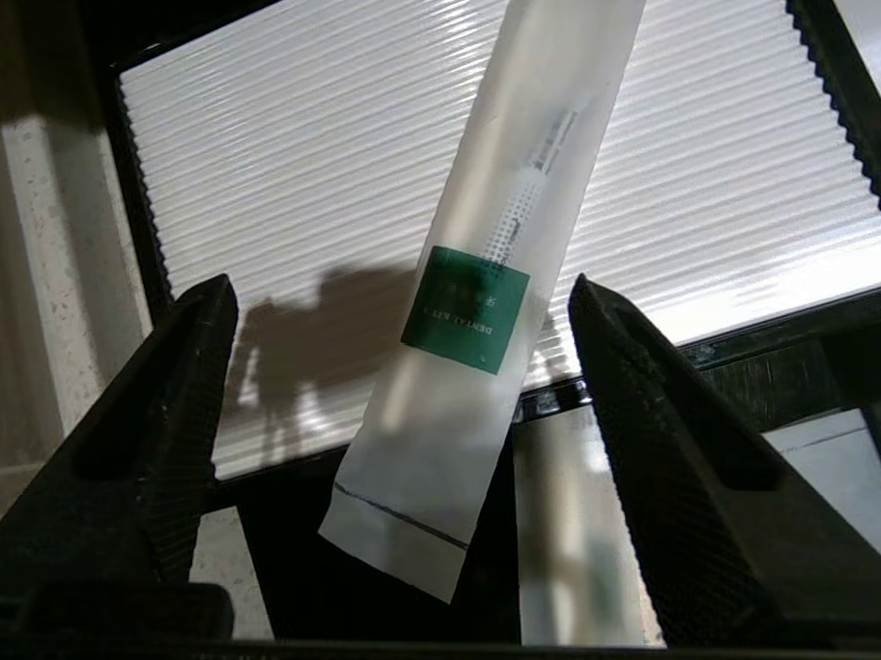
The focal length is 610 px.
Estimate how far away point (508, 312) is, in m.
0.162
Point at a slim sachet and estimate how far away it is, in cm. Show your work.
Position in the image: (494, 264)
Edge pixels: (423, 251), (551, 293)
Size in pixels = √((551 - 423)² + (293 - 251)²) = 135 px
Physical size ≈ 3.6 cm
Depth = focal length · physical size / size in pixels = 610 · 3.6 / 135 = 16.3 cm
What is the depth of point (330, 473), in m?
0.178
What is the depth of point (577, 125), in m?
0.166
